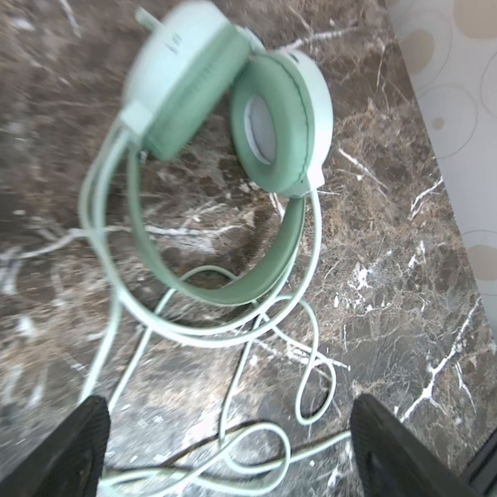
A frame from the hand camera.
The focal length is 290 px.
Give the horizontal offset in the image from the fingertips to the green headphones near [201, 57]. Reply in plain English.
Measured left/right from the fingertips, the green headphones near [201, 57] sit 1.3 centimeters to the left.
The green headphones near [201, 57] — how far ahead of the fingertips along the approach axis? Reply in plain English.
The along-axis distance from the fingertips to the green headphones near [201, 57] works out to 13.9 centimeters.
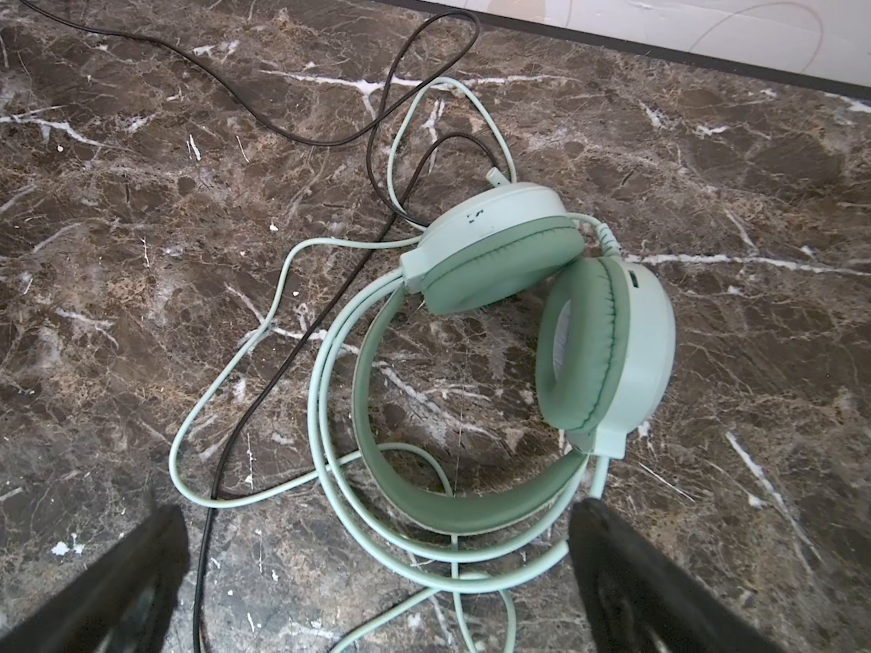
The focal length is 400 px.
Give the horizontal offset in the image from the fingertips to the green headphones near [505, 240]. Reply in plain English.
Measured left/right from the fingertips, the green headphones near [505, 240] sit 6.9 centimeters to the right.
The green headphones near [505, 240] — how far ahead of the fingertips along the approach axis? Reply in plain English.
The along-axis distance from the fingertips to the green headphones near [505, 240] works out to 13.9 centimeters.
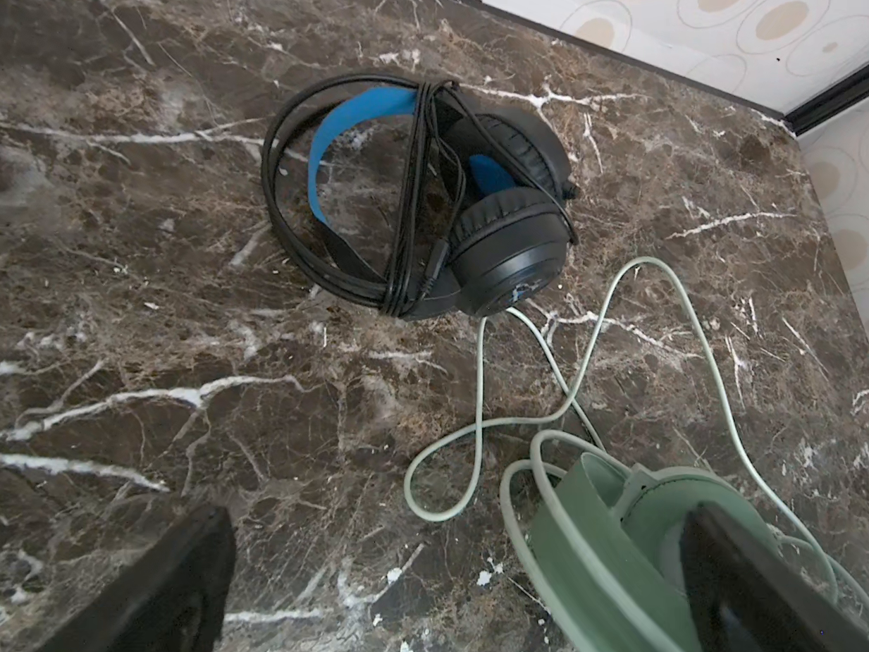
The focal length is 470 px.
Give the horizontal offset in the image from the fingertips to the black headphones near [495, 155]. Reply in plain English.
Measured left/right from the fingertips, the black headphones sit 3.3 centimeters to the right.
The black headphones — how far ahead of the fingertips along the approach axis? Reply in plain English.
The along-axis distance from the fingertips to the black headphones works out to 26.7 centimeters.
